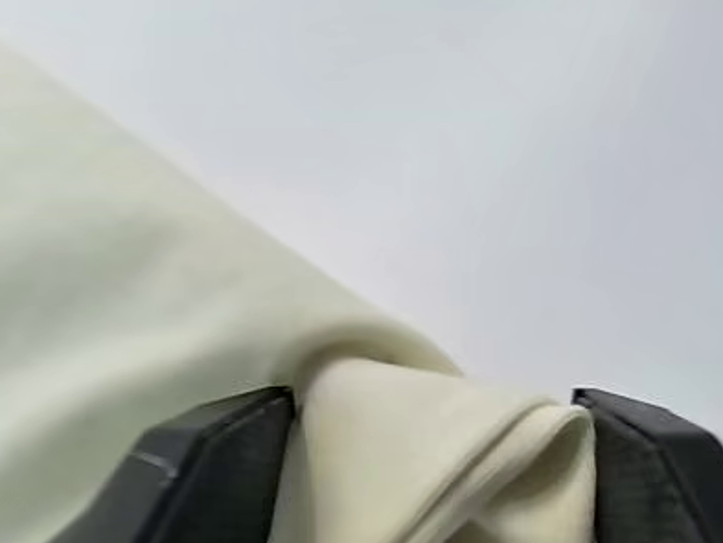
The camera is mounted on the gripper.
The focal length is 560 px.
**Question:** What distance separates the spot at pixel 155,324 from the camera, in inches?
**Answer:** 4

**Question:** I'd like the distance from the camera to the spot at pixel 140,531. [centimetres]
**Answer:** 6

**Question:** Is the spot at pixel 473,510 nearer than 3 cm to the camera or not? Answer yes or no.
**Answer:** No

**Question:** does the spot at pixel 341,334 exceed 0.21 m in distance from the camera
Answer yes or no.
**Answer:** No

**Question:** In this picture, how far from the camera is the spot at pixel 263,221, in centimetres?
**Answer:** 12

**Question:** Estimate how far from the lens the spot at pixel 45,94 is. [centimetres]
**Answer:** 16

